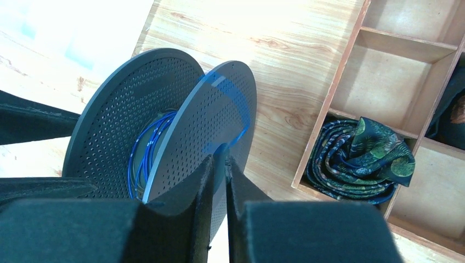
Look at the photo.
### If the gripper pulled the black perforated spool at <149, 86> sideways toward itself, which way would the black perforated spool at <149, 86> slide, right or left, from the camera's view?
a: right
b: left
a: right

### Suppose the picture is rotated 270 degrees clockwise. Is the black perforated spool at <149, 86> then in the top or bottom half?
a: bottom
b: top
a: bottom

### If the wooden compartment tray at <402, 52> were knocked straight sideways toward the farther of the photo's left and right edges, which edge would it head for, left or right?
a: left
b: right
a: left

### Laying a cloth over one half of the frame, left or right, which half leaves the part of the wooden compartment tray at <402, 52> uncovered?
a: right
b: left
b: left

